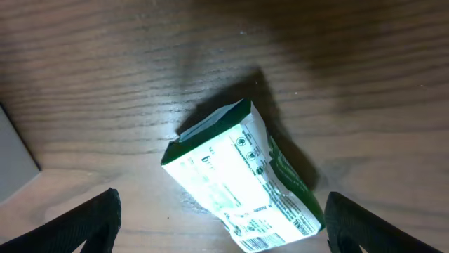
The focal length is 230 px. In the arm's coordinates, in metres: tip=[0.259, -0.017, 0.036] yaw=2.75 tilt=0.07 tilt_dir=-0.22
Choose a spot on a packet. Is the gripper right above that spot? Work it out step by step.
Packet: at (225, 161)
Spot straight below the gripper: (224, 182)
Gap right in the picture ≈ 0.000 m
Gap up in the picture ≈ 0.012 m
Picture right, in the arm's axes = (cos(yaw), sin(yaw)) = (cos(2.75), sin(2.75)) = (-0.924, 0.382)
Picture up, in the arm's axes = (-sin(yaw), cos(yaw)) = (-0.382, -0.924)
Move = gap right × picture right + gap up × picture up = 0.000 × (-0.924, 0.382) + 0.012 × (-0.382, -0.924) = (-0.005, -0.011) m
Target = tip + move = (0.259, -0.017) + (-0.005, -0.011) = (0.254, -0.028) m
Length of the move = √((-0.005)² + (-0.011)²) = 0.012 m
Lined up (within 0.02 m)? 0.012 < 0.02, so yes
